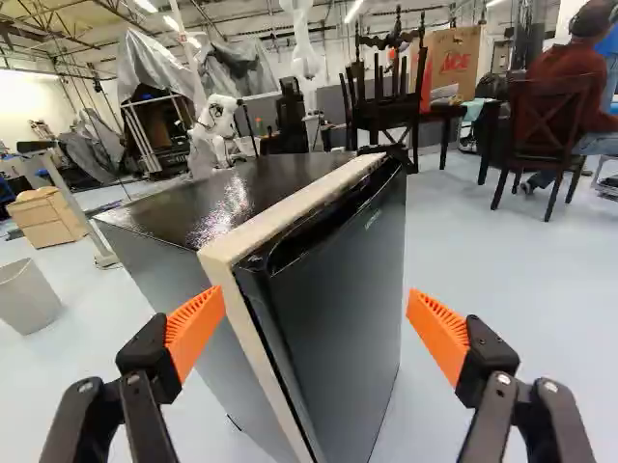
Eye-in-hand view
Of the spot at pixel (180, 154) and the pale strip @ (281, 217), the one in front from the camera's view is the pale strip @ (281, 217).
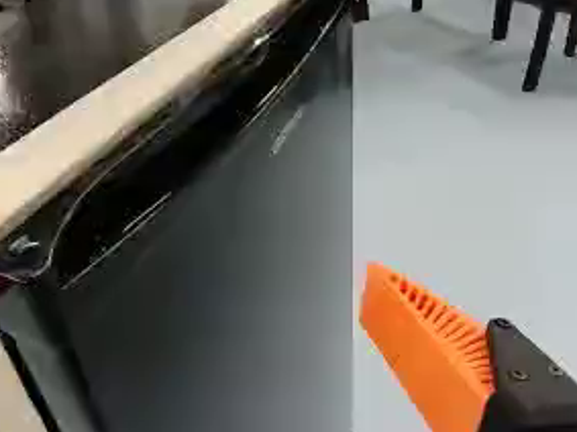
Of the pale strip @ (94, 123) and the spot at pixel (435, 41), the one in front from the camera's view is the pale strip @ (94, 123).
